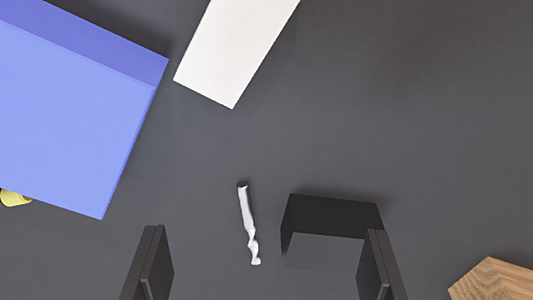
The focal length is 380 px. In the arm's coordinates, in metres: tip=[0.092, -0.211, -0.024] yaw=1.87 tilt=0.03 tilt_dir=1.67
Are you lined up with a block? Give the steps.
Block: at (231, 46)
Spot straight below the gripper: (263, 122)
Offset right in the picture ≈ -0.012 m
Offset up in the picture ≈ 0.042 m
Picture right, in the arm's axes = (cos(yaw), sin(yaw)) = (cos(1.87), sin(1.87)) = (-0.295, 0.956)
Picture up, in the arm's axes = (-sin(yaw), cos(yaw)) = (-0.956, -0.295)
Move = offset right × picture right + offset up × picture up = -0.012 × (-0.295, 0.956) + 0.042 × (-0.956, -0.295) = (-0.037, -0.024) m
Target = tip + move = (0.092, -0.211) + (-0.037, -0.024) = (0.055, -0.235) m
Length of the move = √((-0.037)² + (-0.024)²) = 0.044 m
Lined up (within 0.02 m)? 0.044 ≥ 0.02, so no
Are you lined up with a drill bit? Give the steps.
Drill bit: at (248, 219)
Spot straight below the gripper: (263, 122)
Offset right in the picture ≈ -0.008 m
Offset up in the picture ≈ -0.059 m
Picture right, in the arm's axes = (cos(yaw), sin(yaw)) = (cos(1.87), sin(1.87)) = (-0.295, 0.956)
Picture up, in the arm's axes = (-sin(yaw), cos(yaw)) = (-0.956, -0.295)
Move = offset right × picture right + offset up × picture up = -0.008 × (-0.295, 0.956) + (-0.059) × (-0.956, -0.295) = (0.059, 0.010) m
Target = tip + move = (0.092, -0.211) + (0.059, 0.010) = (0.151, -0.201) m
Length of the move = √(0.059² + 0.010²) = 0.060 m
Lined up (within 0.02 m)? 0.060 ≥ 0.02, so no
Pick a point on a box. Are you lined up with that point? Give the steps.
Box: at (69, 105)
Spot straight below the gripper: (263, 122)
Offset right in the picture ≈ -0.073 m
Offset up in the picture ≈ 0.024 m
Picture right, in the arm's axes = (cos(yaw), sin(yaw)) = (cos(1.87), sin(1.87)) = (-0.295, 0.956)
Picture up, in the arm's axes = (-sin(yaw), cos(yaw)) = (-0.956, -0.295)
Move = offset right × picture right + offset up × picture up = -0.073 × (-0.295, 0.956) + 0.024 × (-0.956, -0.295) = (-0.001, -0.077) m
Target = tip + move = (0.092, -0.211) + (-0.001, -0.077) = (0.091, -0.288) m
Length of the move = √((-0.001)² + (-0.077)²) = 0.077 m
Lined up (within 0.02 m)? 0.077 ≥ 0.02, so no
